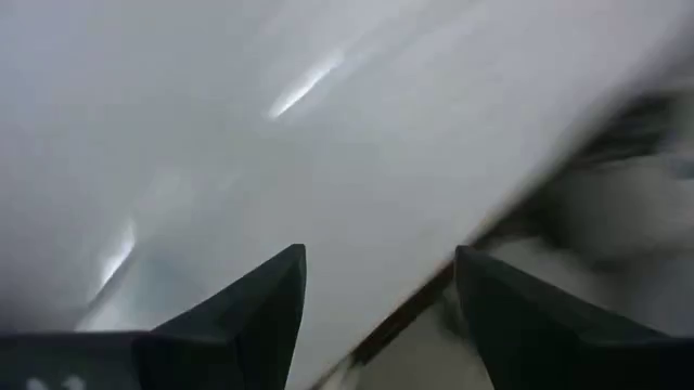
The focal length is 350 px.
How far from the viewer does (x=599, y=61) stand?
280 mm

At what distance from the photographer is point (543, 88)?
0.896 ft

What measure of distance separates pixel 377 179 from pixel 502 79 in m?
0.120

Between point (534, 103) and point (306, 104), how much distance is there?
18.0cm

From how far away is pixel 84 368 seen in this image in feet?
0.118

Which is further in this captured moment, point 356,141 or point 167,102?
point 356,141

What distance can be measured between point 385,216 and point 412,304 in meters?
0.089

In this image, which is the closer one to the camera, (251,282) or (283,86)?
(251,282)

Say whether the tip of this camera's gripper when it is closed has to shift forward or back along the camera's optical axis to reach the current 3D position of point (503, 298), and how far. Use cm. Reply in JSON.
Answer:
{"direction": "back", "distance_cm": 3.1}

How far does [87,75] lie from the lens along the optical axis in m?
0.192

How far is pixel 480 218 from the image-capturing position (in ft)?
0.961

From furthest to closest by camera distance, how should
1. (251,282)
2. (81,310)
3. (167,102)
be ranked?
(81,310) > (167,102) > (251,282)

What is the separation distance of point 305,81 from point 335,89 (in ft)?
0.067

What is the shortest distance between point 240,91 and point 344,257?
139 millimetres

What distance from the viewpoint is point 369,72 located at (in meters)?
0.233

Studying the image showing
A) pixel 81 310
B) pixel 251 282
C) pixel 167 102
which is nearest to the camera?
pixel 251 282

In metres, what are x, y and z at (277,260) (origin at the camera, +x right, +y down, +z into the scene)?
(-0.019, 0.016, 0.093)

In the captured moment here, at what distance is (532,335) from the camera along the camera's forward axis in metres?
0.068

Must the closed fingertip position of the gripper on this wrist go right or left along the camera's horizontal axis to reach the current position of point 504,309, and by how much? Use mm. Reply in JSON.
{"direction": "right", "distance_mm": 24}

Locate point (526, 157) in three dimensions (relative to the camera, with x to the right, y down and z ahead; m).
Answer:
(0.145, -0.034, 0.288)

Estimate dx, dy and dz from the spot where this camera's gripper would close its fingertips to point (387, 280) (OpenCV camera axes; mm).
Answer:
(20, 48, 178)

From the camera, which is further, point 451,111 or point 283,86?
point 451,111

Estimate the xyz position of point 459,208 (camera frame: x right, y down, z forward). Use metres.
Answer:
(0.089, 0.008, 0.285)

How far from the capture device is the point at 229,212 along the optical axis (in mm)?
236

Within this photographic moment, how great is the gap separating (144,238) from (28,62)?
0.371 ft

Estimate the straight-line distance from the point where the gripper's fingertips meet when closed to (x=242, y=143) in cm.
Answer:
15.0

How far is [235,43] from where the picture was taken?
207 mm
